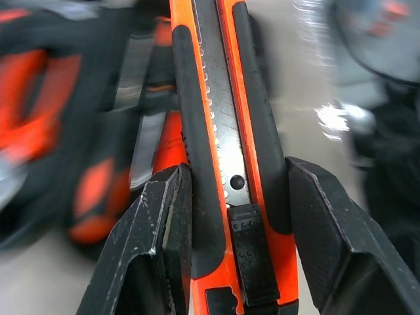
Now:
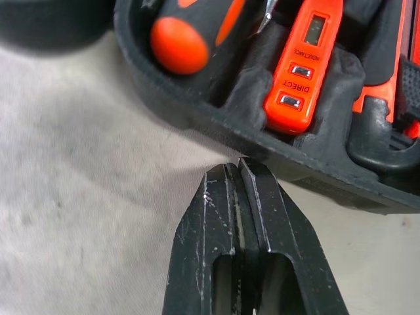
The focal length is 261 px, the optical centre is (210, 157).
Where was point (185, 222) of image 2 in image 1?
on the gripper
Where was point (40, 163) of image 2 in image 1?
out of view
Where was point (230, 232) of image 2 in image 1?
on the gripper
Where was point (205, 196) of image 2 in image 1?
on the gripper
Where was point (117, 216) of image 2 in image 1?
out of view
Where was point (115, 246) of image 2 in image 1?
out of view
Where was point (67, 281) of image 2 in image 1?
out of view
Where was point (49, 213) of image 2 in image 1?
out of view
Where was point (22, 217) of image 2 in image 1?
out of view
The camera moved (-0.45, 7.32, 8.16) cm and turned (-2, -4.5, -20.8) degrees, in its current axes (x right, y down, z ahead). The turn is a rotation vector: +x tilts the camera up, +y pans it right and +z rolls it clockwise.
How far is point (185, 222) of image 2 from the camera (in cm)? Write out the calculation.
Match in image 1: it moves with the camera, so can't triangulate
Depth ≈ 7.0 cm
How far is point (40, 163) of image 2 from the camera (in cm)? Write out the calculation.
Match in image 1: out of view, so can't triangulate
Depth ≈ 8.2 cm
